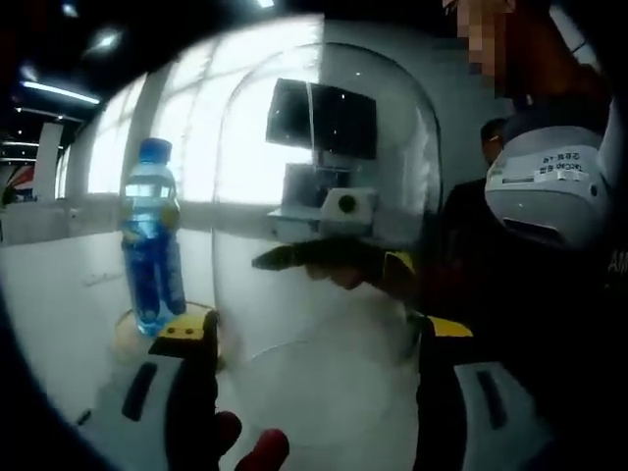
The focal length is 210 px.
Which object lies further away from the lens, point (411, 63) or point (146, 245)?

Point (411, 63)

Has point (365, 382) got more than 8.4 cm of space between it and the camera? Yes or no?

Yes

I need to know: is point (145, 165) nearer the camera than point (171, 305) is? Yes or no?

Yes

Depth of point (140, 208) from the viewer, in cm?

13.6 cm

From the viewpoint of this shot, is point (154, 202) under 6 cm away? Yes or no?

No

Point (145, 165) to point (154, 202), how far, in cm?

4.0 cm

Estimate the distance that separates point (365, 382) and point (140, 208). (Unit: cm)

27.3 cm

